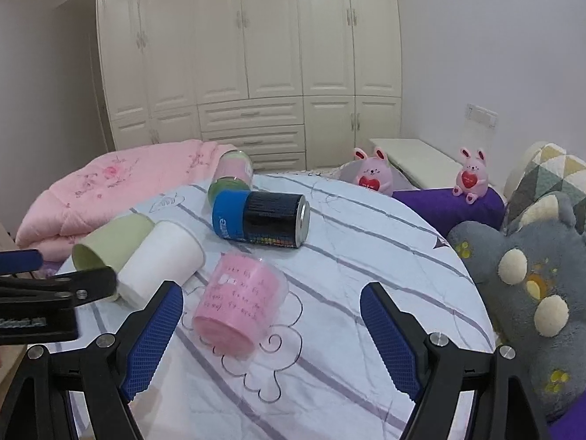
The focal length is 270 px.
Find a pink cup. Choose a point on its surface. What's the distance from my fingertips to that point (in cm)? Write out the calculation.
Where the fingertips would meet: at (272, 289), depth ~ 12.9 cm
Pink cup: at (244, 295), depth ~ 19.6 cm
Ahead = object depth - fingertip depth = 19.6 - 12.9 = 6.7 cm
Right of the fingertips ~ -2.0 cm
Down from the fingertips ~ 2.4 cm
Total distance = sqrt(ahead**2 + right**2 + down**2) = sqrt(6.7**2 + (-2.0)**2 + 2.4**2) = 7.4 cm
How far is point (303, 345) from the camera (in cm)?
20.4
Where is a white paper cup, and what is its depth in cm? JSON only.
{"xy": [171, 254], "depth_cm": 25.0}
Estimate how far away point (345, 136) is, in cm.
197.5
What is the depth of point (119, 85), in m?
1.748
